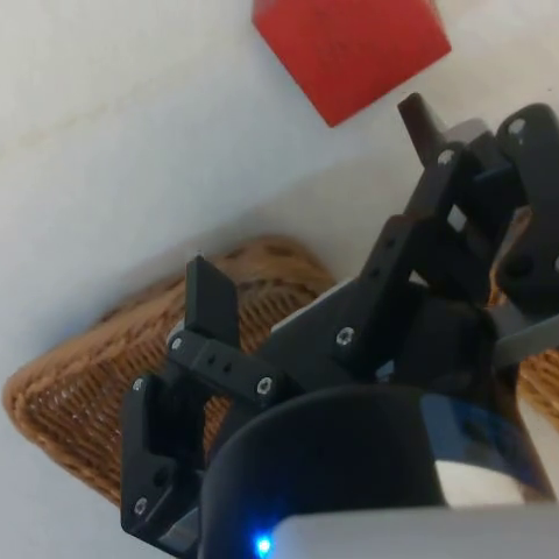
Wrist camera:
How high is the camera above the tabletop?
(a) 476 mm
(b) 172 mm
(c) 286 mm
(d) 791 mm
(c) 286 mm
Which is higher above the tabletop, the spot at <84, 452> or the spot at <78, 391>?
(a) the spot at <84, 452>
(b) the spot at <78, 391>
(a) the spot at <84, 452>
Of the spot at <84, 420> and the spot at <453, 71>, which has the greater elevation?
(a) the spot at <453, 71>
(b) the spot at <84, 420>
(b) the spot at <84, 420>
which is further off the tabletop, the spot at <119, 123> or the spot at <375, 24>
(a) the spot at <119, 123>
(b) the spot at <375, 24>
(b) the spot at <375, 24>
